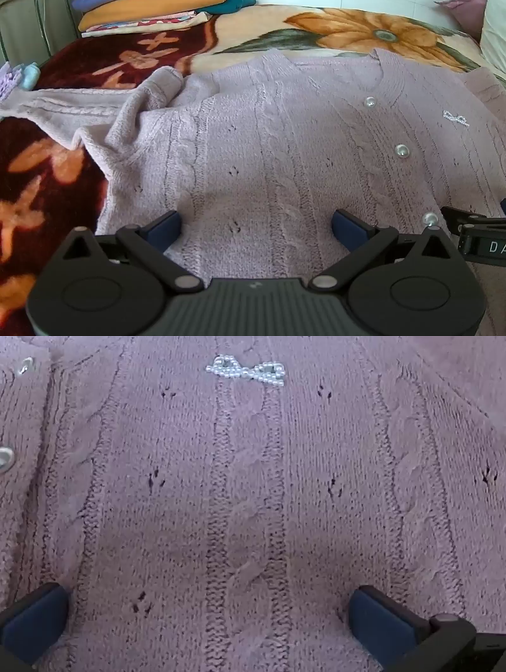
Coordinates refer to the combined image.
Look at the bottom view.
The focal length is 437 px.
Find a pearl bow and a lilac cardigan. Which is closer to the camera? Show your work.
Pearl bow: at (236, 370), depth: about 19.7 cm
Lilac cardigan: at (239, 452), depth: about 17.0 cm
Compare the depths: 17.0 < 19.7
Closer to the camera: lilac cardigan
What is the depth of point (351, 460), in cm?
16.8
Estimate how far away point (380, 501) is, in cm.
16.0
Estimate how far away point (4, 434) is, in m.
0.183
